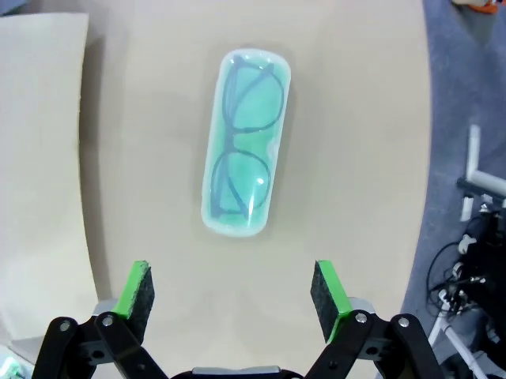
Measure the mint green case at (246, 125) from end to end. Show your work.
Actual size ≈ 16.7 cm
Edge pixels: (228, 234), (259, 50)
Size in the image = √((259 − 228)² + (234 − 50)²) = 187 px
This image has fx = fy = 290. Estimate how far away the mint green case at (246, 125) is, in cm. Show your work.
Distance from the camera = focal length × actual size ÷ size in the image = 290 × 16.7 ÷ 187 = 25.9 cm
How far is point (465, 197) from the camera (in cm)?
117.6
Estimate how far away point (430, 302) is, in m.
1.345
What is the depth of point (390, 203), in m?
0.276
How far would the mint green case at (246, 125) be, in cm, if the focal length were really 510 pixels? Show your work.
Distance from the camera = focal length × actual size ÷ size in the image = 510 × 16.7 ÷ 187 = 45.5 cm
